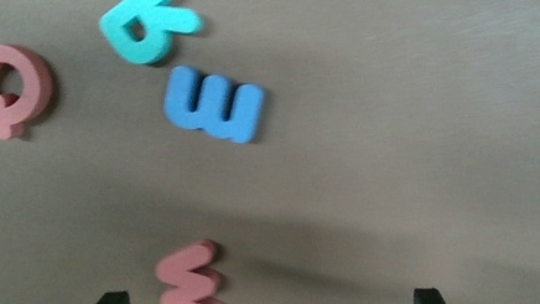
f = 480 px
The distance from the gripper fingertips to the small pink letter at <192, 284> is what, in meters?
=> 0.054
Quick one: depth of the teal letter at <144, 24>, in meters?
=> 0.188
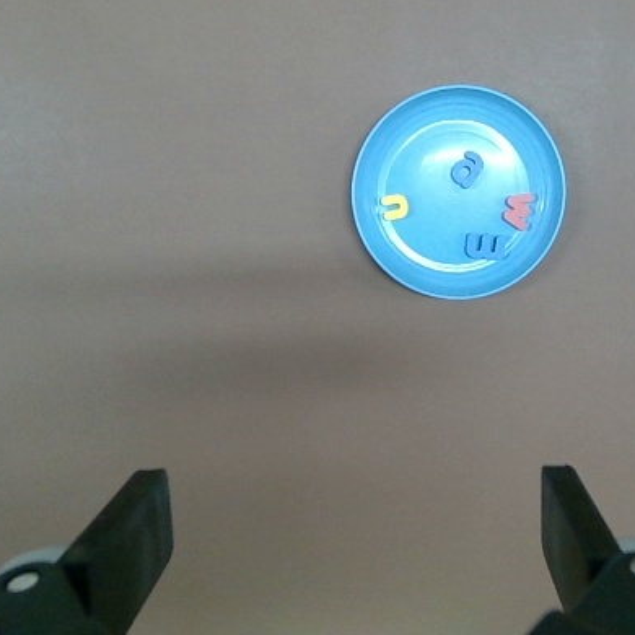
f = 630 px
The distance from the gripper fingertips to the blue plate at <429, 269> is what, in meters?
=> 0.442
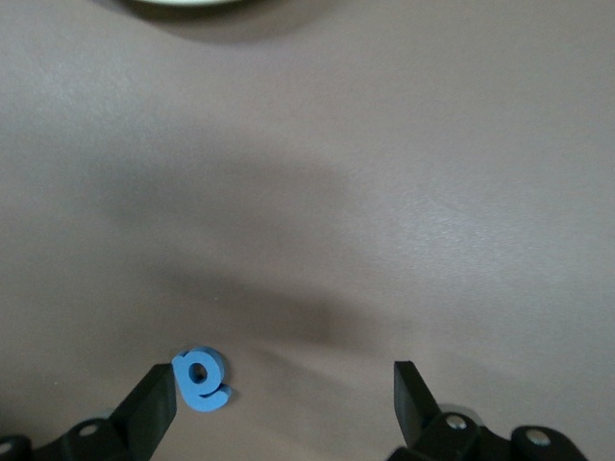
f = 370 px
The distance from the gripper fingertips to the lone blue letter at <202, 376> is what, in meters?
=> 0.062
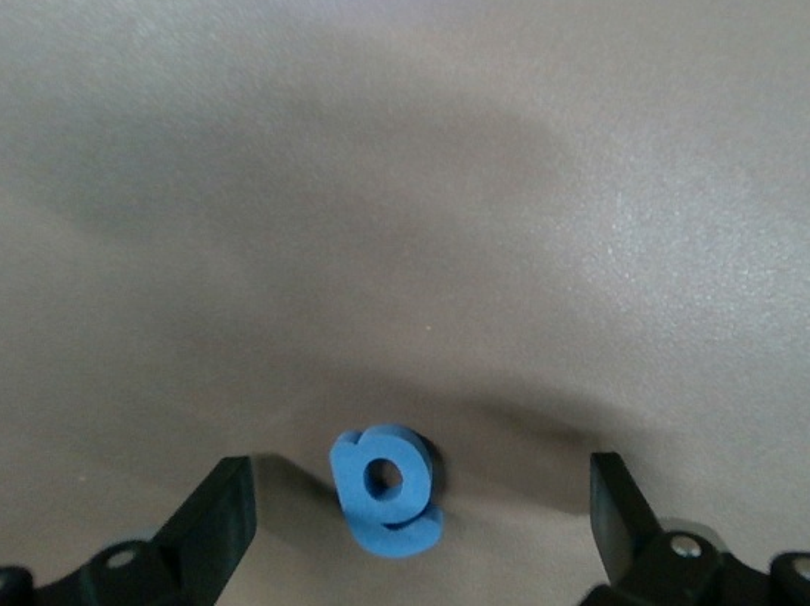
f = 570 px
The distance from the gripper fingertips to the blue lowercase letter at <382, 490> is what, in meters?
=> 0.018
